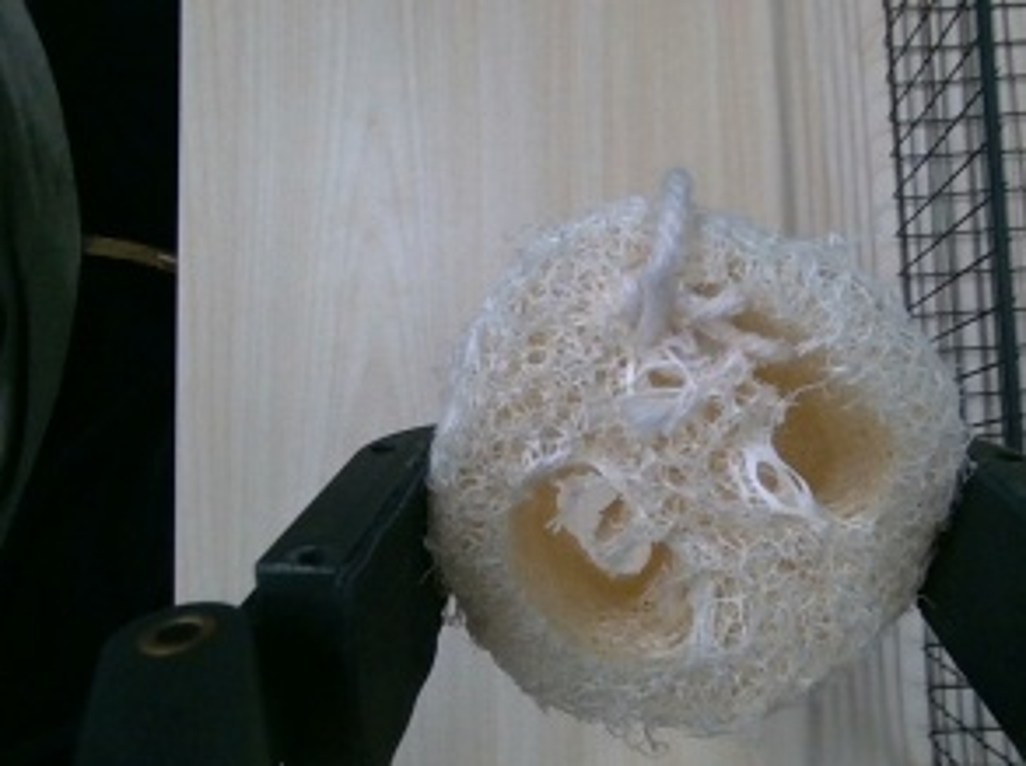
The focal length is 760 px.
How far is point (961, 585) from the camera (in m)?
0.09
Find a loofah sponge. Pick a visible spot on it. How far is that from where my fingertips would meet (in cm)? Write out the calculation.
Where the fingertips would meet: at (668, 463), depth ≈ 11.2 cm
Loofah sponge: at (698, 442), depth ≈ 7.8 cm
Forward = object depth - fingertip depth = 7.8 - 11.2 = -3.4 cm
Right of the fingertips ≈ 0.0 cm
Down from the fingertips ≈ -0.4 cm
Straight-line distance = sqrt(forward^2 + right^2 + down^2) = sqrt((-3.4)^2 + 0.0^2 + (-0.4)^2) = 3.4 cm
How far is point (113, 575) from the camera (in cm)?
34.2
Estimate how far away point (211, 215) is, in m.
0.26
